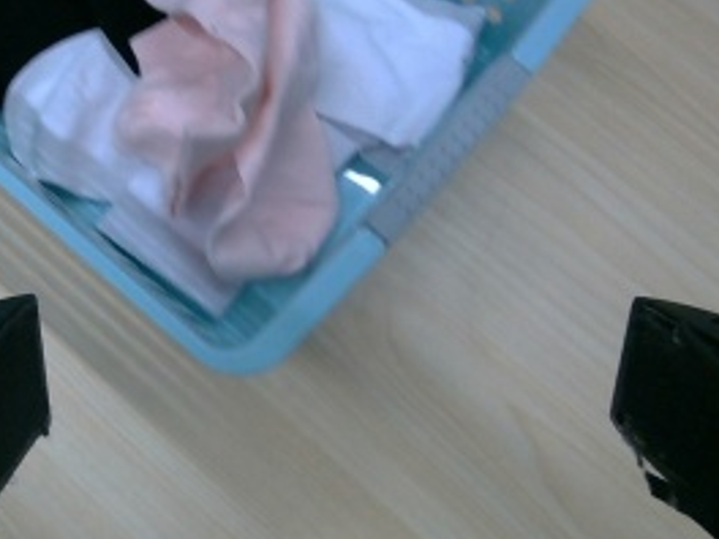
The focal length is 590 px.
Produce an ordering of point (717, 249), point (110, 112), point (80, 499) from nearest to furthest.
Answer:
point (80, 499) → point (110, 112) → point (717, 249)

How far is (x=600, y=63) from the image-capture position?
0.31 metres

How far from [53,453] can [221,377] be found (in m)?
0.08

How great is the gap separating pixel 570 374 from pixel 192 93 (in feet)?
0.69

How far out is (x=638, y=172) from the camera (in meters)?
0.30

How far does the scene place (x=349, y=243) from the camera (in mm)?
189

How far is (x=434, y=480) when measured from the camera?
262 millimetres

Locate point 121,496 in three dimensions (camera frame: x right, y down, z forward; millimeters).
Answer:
(-102, 97, 239)

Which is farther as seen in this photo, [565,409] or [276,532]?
[565,409]

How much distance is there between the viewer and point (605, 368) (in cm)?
28.4

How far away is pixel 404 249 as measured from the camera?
0.917 feet

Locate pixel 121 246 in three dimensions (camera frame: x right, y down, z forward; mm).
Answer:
(-106, -10, 251)

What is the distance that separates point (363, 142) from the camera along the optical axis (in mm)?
267

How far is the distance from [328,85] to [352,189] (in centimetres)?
4.8

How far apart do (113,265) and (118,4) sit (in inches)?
5.81

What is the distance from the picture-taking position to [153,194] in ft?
0.83

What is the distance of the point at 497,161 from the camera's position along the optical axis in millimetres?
295

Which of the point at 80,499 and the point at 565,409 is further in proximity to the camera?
the point at 565,409

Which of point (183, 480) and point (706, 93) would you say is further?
point (706, 93)

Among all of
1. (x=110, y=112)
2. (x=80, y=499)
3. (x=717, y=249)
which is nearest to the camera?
(x=80, y=499)

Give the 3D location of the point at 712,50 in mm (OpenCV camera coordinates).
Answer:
(175, -110, 324)

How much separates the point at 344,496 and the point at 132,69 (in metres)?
0.21

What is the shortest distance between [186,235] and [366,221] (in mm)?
97
